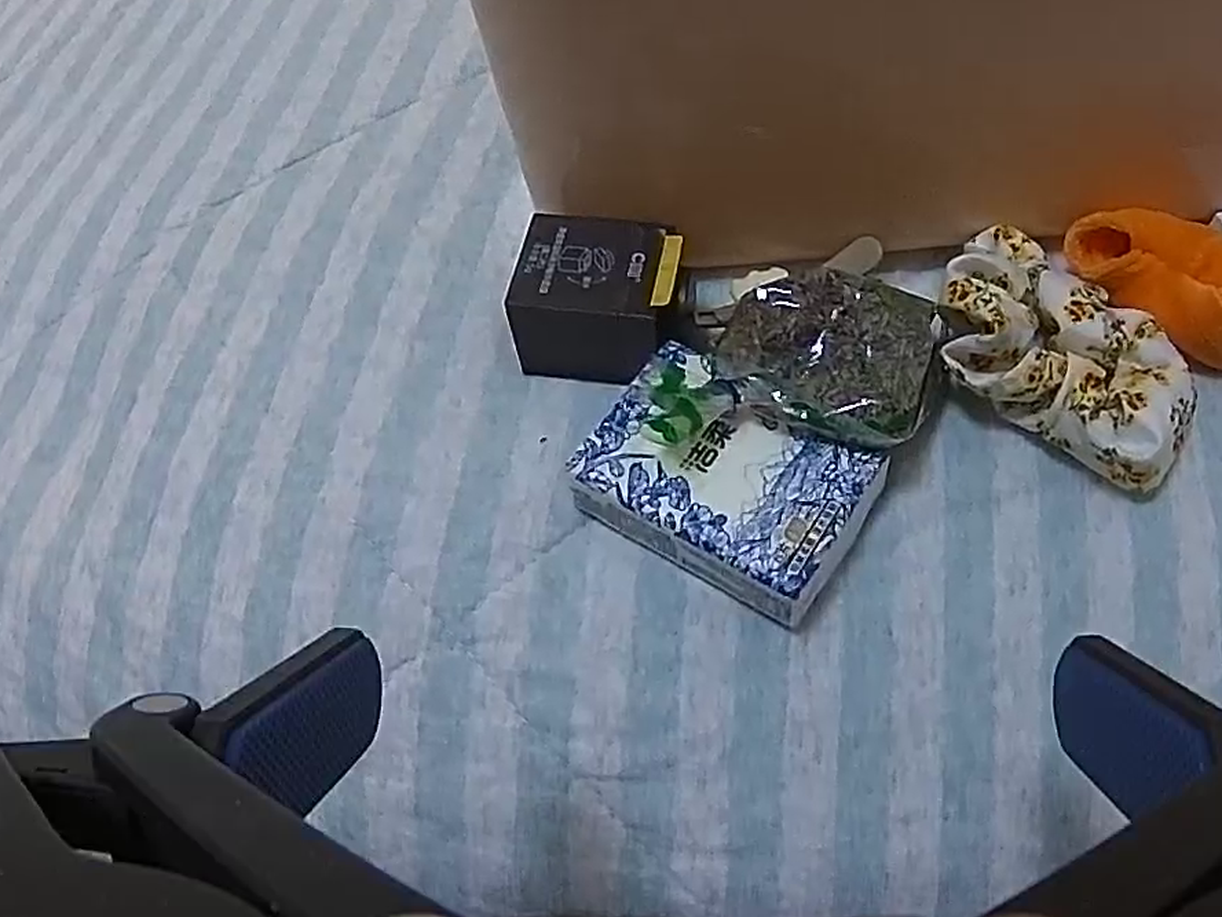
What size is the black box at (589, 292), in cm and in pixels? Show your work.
Physical size: about 4.1 cm
Endpoints: (580, 381), (598, 219)
Apparent size = sqrt((598 - 580)^2 + (381 - 219)^2) = 163 px
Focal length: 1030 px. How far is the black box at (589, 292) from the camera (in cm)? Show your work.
Distance from the camera = focal length * physical size / apparent size = 1030 * 4.1 / 163 = 25.9 cm
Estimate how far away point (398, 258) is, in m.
0.29
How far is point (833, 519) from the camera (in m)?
0.22
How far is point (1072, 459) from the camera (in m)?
0.25
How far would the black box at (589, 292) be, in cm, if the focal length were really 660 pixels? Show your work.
Distance from the camera = focal length * physical size / apparent size = 660 * 4.1 / 163 = 16.6 cm
